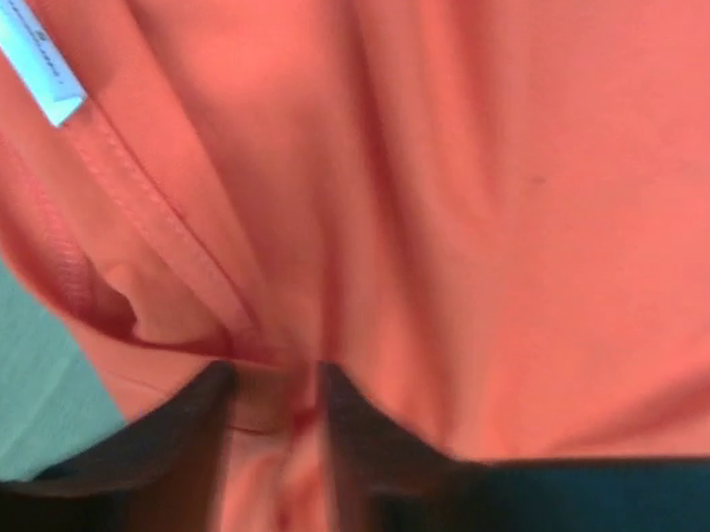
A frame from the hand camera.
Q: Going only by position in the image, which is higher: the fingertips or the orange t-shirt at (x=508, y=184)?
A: The orange t-shirt at (x=508, y=184)
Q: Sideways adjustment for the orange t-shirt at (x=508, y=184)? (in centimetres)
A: Right 6.4 cm
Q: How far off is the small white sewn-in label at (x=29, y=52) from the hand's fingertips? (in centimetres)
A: Approx. 9.9 cm
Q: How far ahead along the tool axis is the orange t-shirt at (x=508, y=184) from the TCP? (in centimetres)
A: Approx. 3.6 cm
